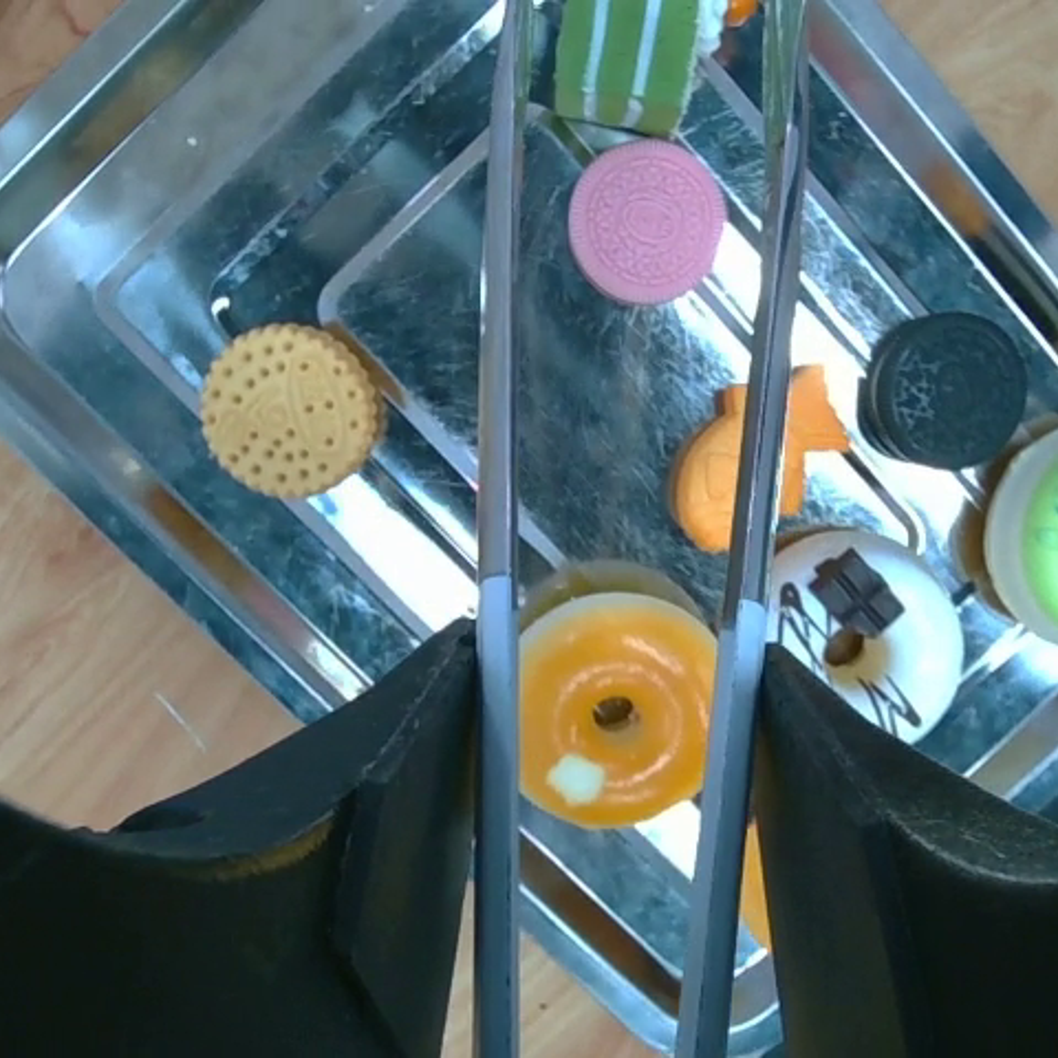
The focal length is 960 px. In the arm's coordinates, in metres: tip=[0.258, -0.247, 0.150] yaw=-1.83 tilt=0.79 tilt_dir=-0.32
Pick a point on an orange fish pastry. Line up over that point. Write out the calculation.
Orange fish pastry: at (706, 477)
Going straight down, the gripper lands at: (597, 559)
Error right in the picture ≈ 0.029 m
Error up in the picture ≈ 0.025 m
Picture right, in the arm's axes = (cos(yaw), sin(yaw)) = (cos(-1.83), sin(-1.83)) = (-0.256, -0.967)
Picture up, in the arm's axes = (-sin(yaw), cos(yaw)) = (0.967, -0.256)
Move = error right · picture right + error up · picture up = 0.029 · (-0.256, -0.967) + 0.025 · (0.967, -0.256) = (0.017, -0.034) m
New position = tip + move = (0.258, -0.247) + (0.017, -0.034) = (0.275, -0.281) m
Length of the move = √(0.017² + (-0.034)²) = 0.038 m
Lined up to begin with (within 0.02 m)? 0.038 ≥ 0.02, so no
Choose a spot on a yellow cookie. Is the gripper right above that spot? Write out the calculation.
Yellow cookie: at (294, 408)
Going straight down, the gripper lands at: (597, 559)
Error right in the picture ≈ -0.086 m
Error up in the picture ≈ 0.042 m
Picture right, in the arm's axes = (cos(yaw), sin(yaw)) = (cos(-1.83), sin(-1.83)) = (-0.256, -0.967)
Picture up, in the arm's axes = (-sin(yaw), cos(yaw)) = (0.967, -0.256)
Move = error right · picture right + error up · picture up = -0.086 · (-0.256, -0.967) + 0.042 · (0.967, -0.256) = (0.063, 0.072) m
New position = tip + move = (0.258, -0.247) + (0.063, 0.072) = (0.321, -0.175) m
Length of the move = √(0.063² + 0.072²) = 0.096 m
Lined up (within 0.02 m)? 0.096 ≥ 0.02, so no
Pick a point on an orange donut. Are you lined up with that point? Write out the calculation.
Orange donut: at (618, 713)
Going straight down, the gripper lands at: (597, 559)
Error right in the picture ≈ 0.006 m
Error up in the picture ≈ -0.042 m
Picture right, in the arm's axes = (cos(yaw), sin(yaw)) = (cos(-1.83), sin(-1.83)) = (-0.256, -0.967)
Picture up, in the arm's axes = (-sin(yaw), cos(yaw)) = (0.967, -0.256)
Move = error right · picture right + error up · picture up = 0.006 · (-0.256, -0.967) + (-0.042) · (0.967, -0.256) = (-0.042, 0.005) m
New position = tip + move = (0.258, -0.247) + (-0.042, 0.005) = (0.216, -0.242) m
Length of the move = √((-0.042)² + 0.005²) = 0.042 m
Lined up (within 0.02 m)? 0.042 ≥ 0.02, so no
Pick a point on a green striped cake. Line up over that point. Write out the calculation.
Green striped cake: at (629, 47)
Going straight down, the gripper lands at: (597, 559)
Error right in the picture ≈ 0.005 m
Error up in the picture ≈ 0.135 m
Picture right, in the arm's axes = (cos(yaw), sin(yaw)) = (cos(-1.83), sin(-1.83)) = (-0.256, -0.967)
Picture up, in the arm's axes = (-sin(yaw), cos(yaw)) = (0.967, -0.256)
Move = error right · picture right + error up · picture up = 0.005 · (-0.256, -0.967) + 0.135 · (0.967, -0.256) = (0.129, -0.039) m
New position = tip + move = (0.258, -0.247) + (0.129, -0.039) = (0.387, -0.286) m
Length of the move = √(0.129² + (-0.039)²) = 0.135 m
Lined up to begin with (within 0.02 m)? 0.135 ≥ 0.02, so no
